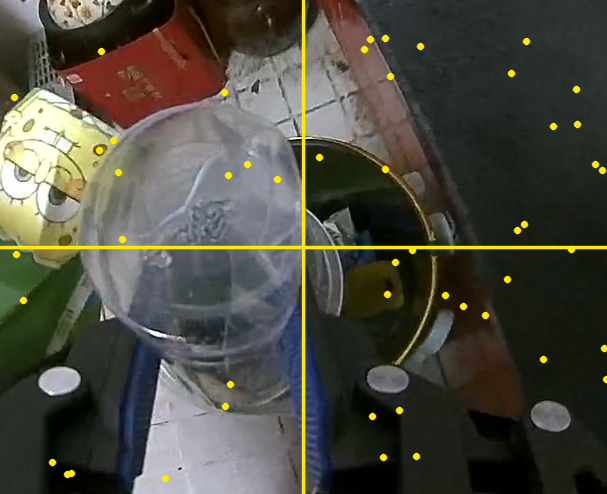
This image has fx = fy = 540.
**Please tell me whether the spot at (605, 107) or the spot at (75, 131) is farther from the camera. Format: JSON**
{"answer": "spot at (605, 107)"}

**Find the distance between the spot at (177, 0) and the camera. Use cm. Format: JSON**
{"answer_cm": 85.9}

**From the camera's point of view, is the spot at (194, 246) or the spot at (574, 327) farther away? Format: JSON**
{"answer": "spot at (574, 327)"}

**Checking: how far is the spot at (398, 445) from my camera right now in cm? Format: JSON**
{"answer_cm": 7.2}

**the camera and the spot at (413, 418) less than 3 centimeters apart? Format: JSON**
{"answer": false}

